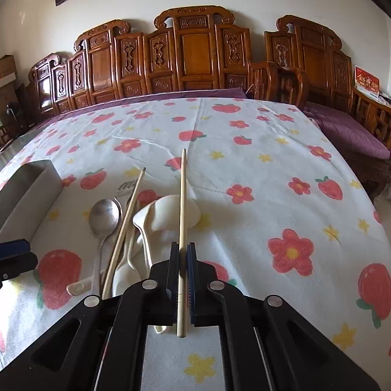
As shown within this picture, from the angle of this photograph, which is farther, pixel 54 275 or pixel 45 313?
pixel 54 275

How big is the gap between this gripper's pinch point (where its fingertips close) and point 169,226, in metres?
0.06

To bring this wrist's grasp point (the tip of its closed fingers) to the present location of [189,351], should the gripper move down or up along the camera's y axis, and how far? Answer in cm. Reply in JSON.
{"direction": "down", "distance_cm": 8.3}

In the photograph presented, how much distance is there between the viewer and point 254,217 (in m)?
0.20

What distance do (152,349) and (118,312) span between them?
0.320 ft

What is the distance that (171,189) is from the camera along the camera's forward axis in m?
0.24

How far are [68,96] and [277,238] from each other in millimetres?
1741

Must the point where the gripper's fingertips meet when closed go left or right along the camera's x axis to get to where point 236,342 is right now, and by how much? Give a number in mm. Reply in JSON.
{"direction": "right", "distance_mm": 22}

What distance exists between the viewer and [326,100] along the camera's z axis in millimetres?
917

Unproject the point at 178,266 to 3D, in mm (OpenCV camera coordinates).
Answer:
(-9, 38, 95)

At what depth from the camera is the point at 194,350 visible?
0.11 meters

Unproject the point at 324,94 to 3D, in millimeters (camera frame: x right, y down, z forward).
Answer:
(901, -698, 901)

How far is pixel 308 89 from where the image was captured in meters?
0.51

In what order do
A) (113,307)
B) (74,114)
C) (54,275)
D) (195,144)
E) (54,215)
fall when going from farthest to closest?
(74,114) → (195,144) → (54,215) → (54,275) → (113,307)

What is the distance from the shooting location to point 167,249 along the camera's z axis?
181 millimetres

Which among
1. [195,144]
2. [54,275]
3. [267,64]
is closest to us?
[54,275]

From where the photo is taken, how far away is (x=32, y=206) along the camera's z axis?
191 millimetres

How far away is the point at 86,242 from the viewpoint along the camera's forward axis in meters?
0.19

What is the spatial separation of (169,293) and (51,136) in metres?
0.69

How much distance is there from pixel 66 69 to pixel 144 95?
82.1cm

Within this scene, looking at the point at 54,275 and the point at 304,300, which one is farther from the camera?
the point at 54,275

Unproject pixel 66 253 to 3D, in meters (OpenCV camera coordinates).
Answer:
(-0.155, 0.069, 0.176)

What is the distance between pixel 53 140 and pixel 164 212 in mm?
545

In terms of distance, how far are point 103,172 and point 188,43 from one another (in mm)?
1132

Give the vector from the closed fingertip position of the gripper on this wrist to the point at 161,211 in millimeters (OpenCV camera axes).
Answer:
(-27, -25, 57)

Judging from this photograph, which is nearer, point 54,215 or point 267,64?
point 54,215

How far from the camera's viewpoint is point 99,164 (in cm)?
30.4
